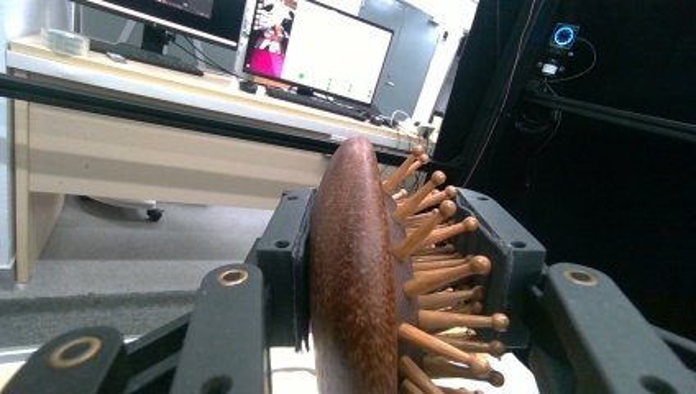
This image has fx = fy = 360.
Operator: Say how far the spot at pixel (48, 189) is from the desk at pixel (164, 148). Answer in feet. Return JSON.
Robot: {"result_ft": 1.2}
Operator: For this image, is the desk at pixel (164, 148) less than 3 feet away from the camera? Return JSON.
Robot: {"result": false}
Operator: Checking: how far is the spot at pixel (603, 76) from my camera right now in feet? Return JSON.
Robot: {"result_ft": 3.7}
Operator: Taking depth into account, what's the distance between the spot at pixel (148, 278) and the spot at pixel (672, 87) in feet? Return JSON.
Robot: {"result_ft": 5.8}
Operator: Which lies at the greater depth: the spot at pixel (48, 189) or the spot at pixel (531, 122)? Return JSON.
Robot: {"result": "spot at pixel (531, 122)"}
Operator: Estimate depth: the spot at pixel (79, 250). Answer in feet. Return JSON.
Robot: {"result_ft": 4.4}
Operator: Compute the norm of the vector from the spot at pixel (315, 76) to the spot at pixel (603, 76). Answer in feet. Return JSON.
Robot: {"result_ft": 3.5}
